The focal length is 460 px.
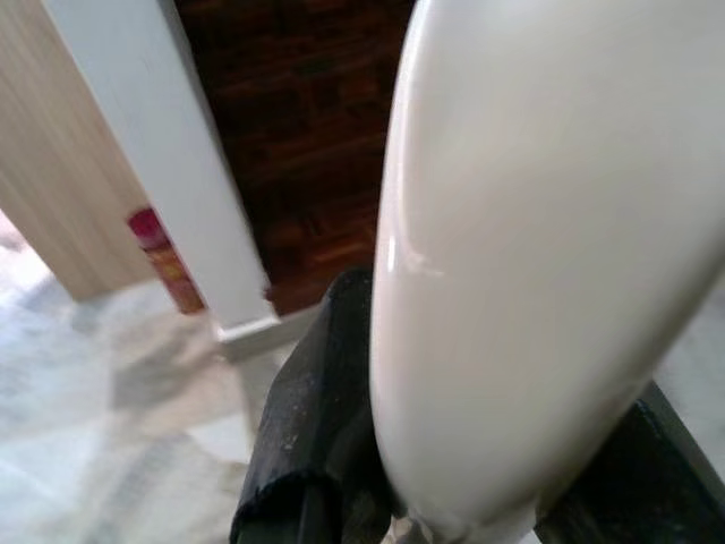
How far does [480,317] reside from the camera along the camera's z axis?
66mm

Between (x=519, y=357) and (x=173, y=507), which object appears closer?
(x=519, y=357)

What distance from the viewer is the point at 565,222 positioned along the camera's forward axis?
61 mm

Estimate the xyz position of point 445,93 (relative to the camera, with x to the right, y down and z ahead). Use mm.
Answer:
(13, -26, 68)

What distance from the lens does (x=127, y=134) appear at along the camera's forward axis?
78.9cm

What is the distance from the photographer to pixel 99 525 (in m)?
0.857

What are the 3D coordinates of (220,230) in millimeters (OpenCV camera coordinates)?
(-277, -74, 901)

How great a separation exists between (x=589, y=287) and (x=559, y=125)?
0.022 m

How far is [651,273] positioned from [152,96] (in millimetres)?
859

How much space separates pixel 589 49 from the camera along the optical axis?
0.197 ft

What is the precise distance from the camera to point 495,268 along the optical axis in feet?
0.212

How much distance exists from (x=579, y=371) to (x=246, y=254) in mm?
920

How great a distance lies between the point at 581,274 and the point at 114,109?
873mm

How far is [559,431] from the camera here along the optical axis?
2.59 inches

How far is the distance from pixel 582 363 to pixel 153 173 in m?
0.883

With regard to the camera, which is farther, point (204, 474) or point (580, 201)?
point (204, 474)

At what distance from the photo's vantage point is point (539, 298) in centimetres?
6.3

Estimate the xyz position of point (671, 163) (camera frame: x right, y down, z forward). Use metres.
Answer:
(0.039, -0.013, 0.058)

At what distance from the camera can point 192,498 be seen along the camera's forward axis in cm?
86.9

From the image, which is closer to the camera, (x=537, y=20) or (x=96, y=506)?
(x=537, y=20)
